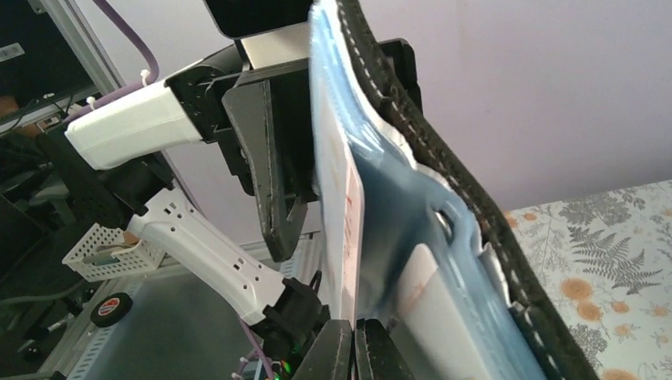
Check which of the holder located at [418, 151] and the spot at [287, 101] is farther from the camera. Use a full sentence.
Given the holder located at [418, 151] and the spot at [287, 101], the farther one from the lens is the spot at [287, 101].

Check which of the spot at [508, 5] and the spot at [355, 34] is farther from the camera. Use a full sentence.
Given the spot at [508, 5] and the spot at [355, 34], the farther one from the lens is the spot at [508, 5].

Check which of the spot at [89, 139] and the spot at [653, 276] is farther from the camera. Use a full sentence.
Given the spot at [89, 139] and the spot at [653, 276], the farther one from the lens is the spot at [653, 276].

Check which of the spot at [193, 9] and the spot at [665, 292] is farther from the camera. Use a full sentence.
Given the spot at [193, 9] and the spot at [665, 292], the farther one from the lens is the spot at [193, 9].

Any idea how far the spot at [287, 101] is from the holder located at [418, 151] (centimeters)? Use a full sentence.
The distance of the spot at [287, 101] from the holder located at [418, 151] is about 11.1 cm.

